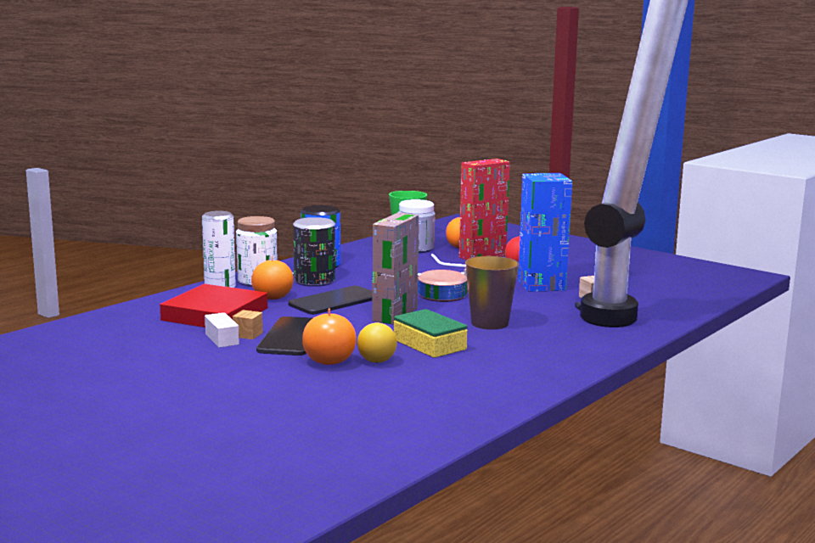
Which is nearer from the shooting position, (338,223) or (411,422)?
(411,422)

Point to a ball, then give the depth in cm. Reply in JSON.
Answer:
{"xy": [377, 343], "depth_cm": 148.8}

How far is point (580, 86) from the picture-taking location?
4.862 m

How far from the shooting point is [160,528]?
1.062 meters

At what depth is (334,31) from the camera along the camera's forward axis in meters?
5.050

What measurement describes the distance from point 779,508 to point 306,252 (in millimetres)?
1730

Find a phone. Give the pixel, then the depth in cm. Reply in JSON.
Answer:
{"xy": [332, 299], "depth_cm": 177.9}

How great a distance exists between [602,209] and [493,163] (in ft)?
1.379

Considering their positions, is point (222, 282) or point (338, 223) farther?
point (338, 223)

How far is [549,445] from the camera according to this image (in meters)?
3.280

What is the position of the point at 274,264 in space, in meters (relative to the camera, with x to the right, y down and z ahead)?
(-0.222, -0.012, 1.783)

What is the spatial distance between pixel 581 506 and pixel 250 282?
1.426 meters

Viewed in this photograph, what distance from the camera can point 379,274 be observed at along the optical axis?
1672mm

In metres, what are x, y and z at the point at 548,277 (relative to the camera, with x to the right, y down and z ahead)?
(0.248, 0.010, 1.867)

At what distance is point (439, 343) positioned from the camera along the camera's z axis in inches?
60.57

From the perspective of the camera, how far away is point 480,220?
6.707 feet

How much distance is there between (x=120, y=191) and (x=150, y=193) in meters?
0.167

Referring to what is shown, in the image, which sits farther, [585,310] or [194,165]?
[194,165]

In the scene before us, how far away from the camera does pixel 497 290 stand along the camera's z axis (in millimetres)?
1643
